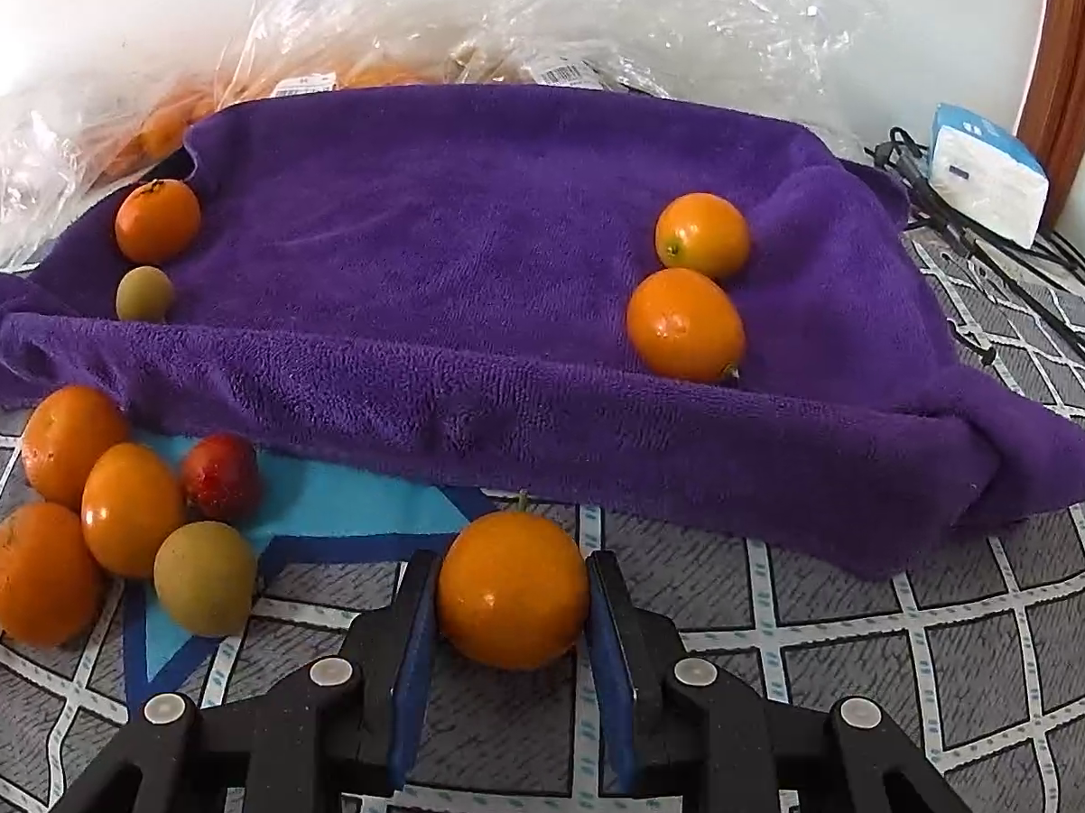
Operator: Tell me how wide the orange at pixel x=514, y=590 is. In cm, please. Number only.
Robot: 2.9
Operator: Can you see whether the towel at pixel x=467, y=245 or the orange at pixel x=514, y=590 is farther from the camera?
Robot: towel
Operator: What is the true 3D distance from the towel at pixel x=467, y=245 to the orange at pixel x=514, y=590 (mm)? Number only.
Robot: 143
